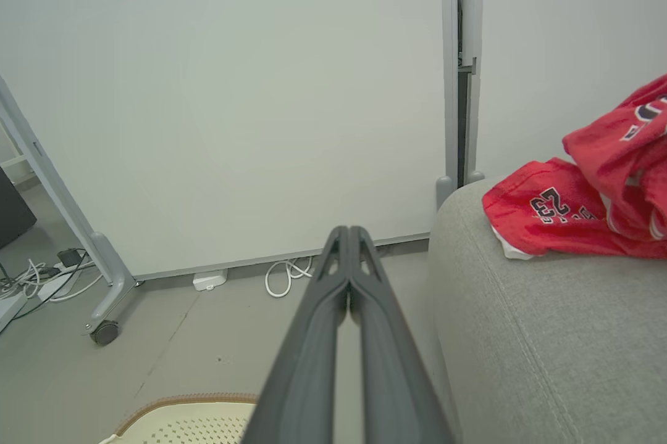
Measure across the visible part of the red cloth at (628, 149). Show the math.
Real size ≈ 14.5 cm
Opposite edges: (613, 255), (638, 89)
Size in pixels = √((638 - 613)² + (255 - 89)²) = 168 px
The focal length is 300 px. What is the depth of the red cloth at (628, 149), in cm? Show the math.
Depth = focal length · real size / size in pixels = 300 · 14.5 / 168 = 25.9 cm
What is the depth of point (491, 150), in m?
0.724
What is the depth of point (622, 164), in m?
0.221
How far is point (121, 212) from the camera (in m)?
0.797
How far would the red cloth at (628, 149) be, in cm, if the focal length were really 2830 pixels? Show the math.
Depth = focal length · real size / size in pixels = 2830 · 14.5 / 168 = 244.3 cm
